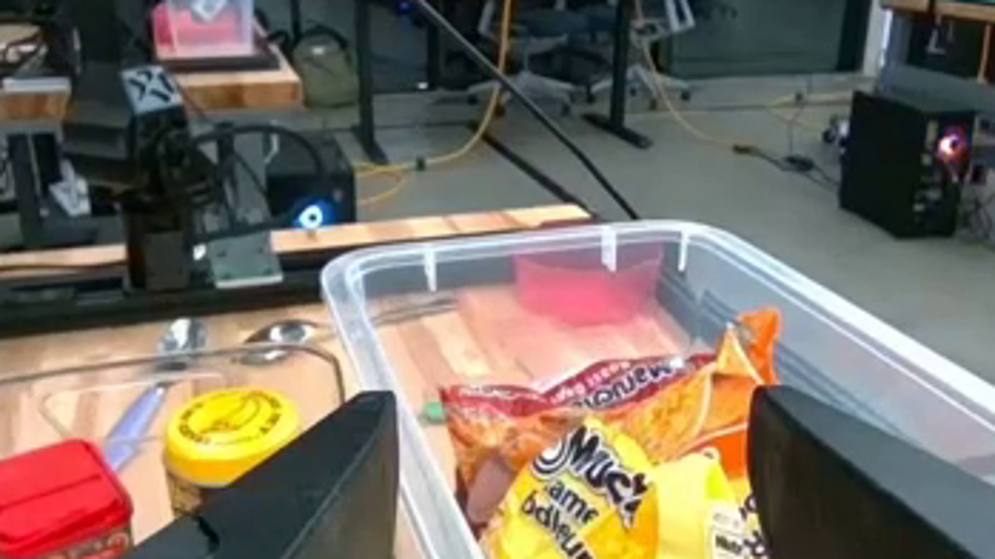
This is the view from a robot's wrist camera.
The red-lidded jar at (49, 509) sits 296 mm from the gripper's fingertips.
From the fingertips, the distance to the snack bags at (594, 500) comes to 166 mm.
